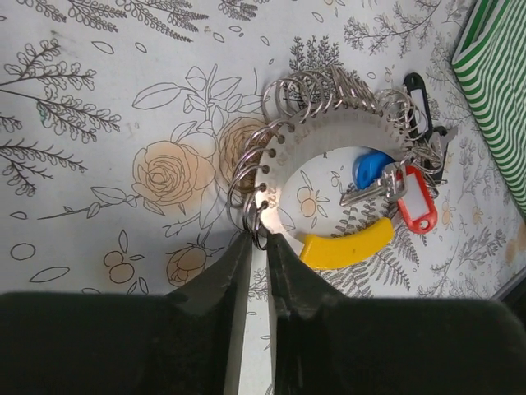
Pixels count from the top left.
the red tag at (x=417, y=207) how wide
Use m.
About 0.022 meters.
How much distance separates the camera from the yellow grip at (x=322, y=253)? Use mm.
About 171 millimeters.
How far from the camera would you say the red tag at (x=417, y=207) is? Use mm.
About 206 millimeters.
